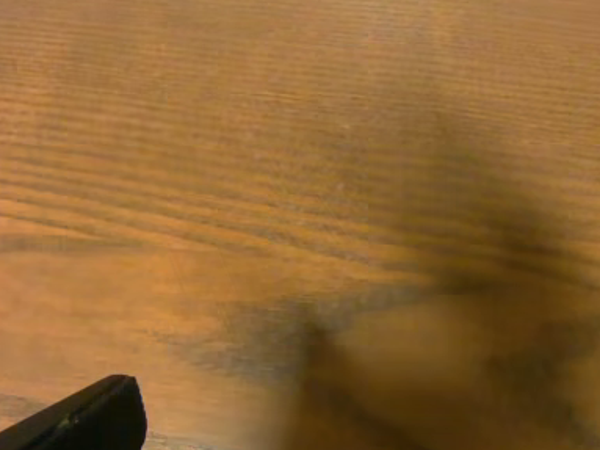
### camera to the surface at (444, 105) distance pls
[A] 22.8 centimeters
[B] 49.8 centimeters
A

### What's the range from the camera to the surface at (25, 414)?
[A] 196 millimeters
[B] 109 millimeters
A

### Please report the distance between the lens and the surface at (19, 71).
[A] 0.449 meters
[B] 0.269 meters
B

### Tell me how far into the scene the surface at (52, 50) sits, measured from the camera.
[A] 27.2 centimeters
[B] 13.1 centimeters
A

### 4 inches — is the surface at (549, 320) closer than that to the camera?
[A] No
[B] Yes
A

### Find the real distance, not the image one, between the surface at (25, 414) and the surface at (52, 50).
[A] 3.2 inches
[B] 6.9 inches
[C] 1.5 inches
B

